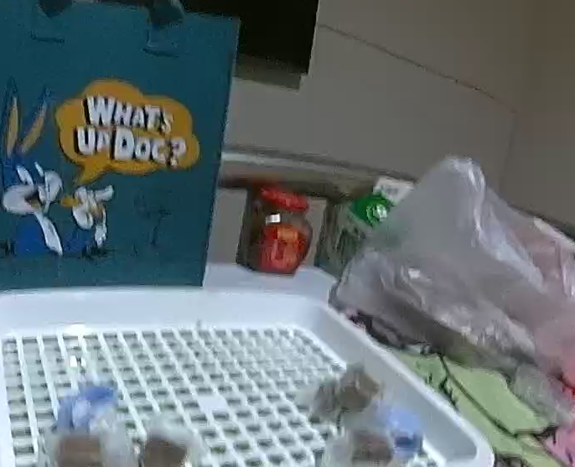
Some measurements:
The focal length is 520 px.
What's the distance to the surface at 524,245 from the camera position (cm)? About 55.7 cm from the camera.
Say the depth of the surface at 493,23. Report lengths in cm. Maybe 229.7 cm.
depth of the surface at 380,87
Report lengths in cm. It's about 208.6 cm away.
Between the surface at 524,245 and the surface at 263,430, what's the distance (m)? I'd say 0.403 m.
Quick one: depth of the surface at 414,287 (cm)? It's about 55.4 cm away.
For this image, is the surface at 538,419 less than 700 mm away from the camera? yes
